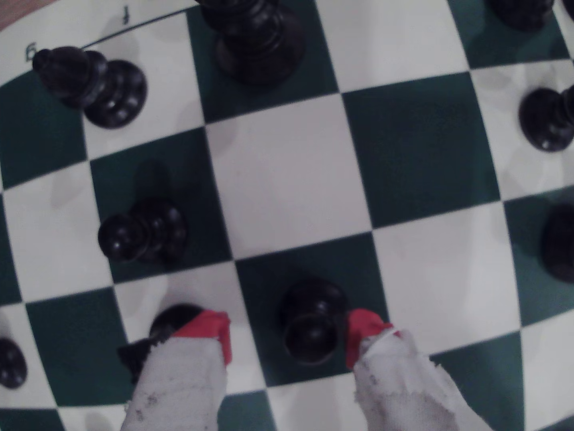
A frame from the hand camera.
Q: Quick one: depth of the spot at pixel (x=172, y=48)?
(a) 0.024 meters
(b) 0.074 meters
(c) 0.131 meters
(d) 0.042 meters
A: c
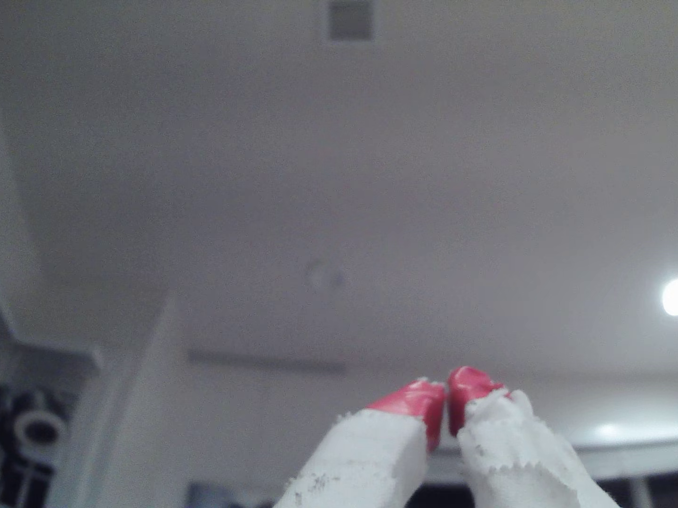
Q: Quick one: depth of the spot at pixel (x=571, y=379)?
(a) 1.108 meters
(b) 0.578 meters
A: a
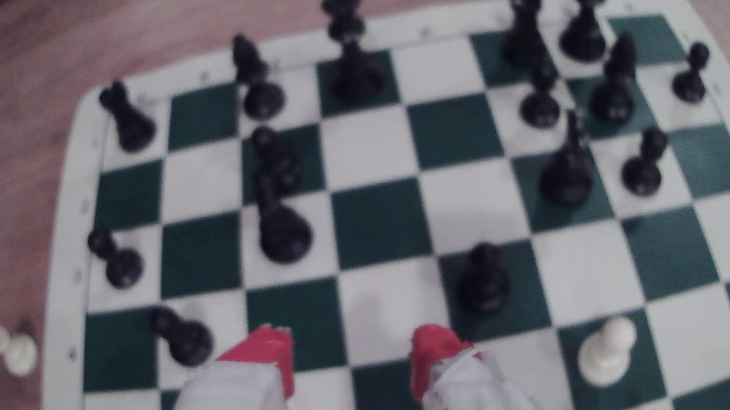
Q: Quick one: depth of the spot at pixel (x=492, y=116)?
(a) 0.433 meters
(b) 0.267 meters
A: b
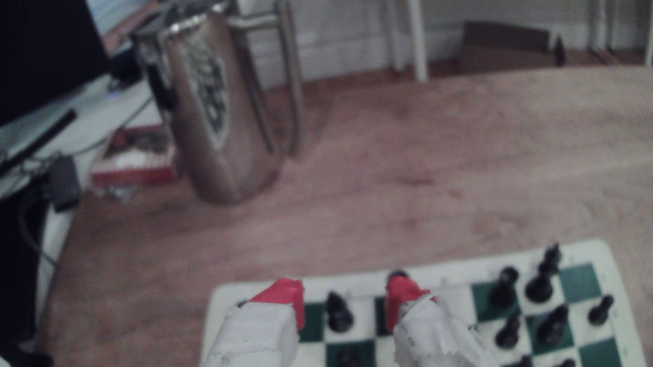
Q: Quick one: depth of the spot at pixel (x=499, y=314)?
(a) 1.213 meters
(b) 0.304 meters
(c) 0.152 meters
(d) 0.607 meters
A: b
